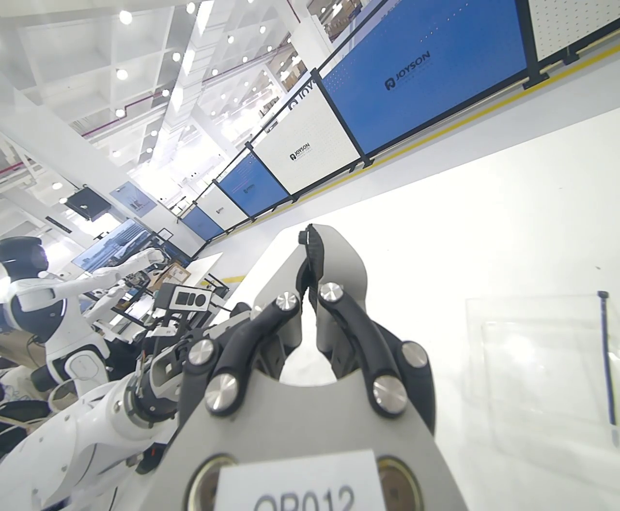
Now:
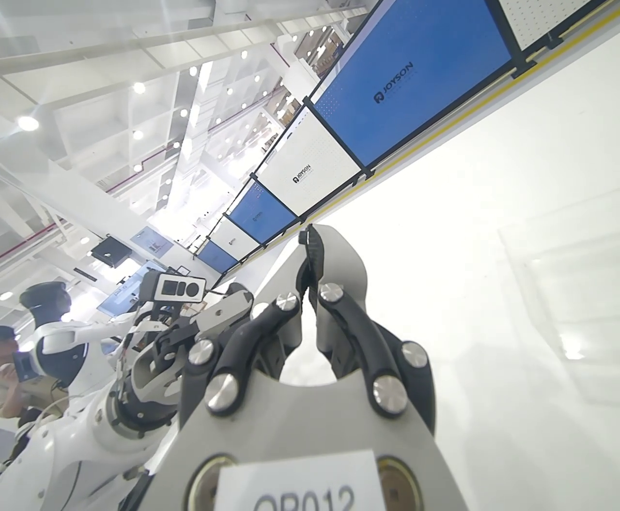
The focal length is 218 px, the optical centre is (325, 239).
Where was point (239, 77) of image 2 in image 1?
[242, 24]
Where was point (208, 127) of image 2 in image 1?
[203, 78]
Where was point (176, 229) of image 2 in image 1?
[159, 187]
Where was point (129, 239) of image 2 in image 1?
[108, 193]
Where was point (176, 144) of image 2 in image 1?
[165, 92]
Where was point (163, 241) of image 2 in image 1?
[146, 199]
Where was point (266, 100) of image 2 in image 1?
[270, 56]
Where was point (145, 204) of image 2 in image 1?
[126, 155]
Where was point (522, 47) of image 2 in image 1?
[539, 57]
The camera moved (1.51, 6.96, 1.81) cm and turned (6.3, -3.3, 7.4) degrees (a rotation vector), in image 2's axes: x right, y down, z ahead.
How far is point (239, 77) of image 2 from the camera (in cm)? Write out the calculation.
Match in image 1: (242, 24)
Lens distortion: small
Corrected for the turn = (242, 24) rotated by (-6.3, 3.3, -7.4) degrees = (240, 81)
Parallax in y = 81 - 77 = 4 px, too small to triangulate
Estimated depth ≈ 494.5 cm
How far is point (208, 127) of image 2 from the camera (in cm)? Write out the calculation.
Match in image 1: (203, 78)
Lens distortion: small
Corrected for the turn = (203, 78) rotated by (-6.3, 3.3, -7.4) degrees = (210, 131)
Parallax in y = 131 - 127 = 4 px, too small to triangulate
Estimated depth ≈ 483.0 cm
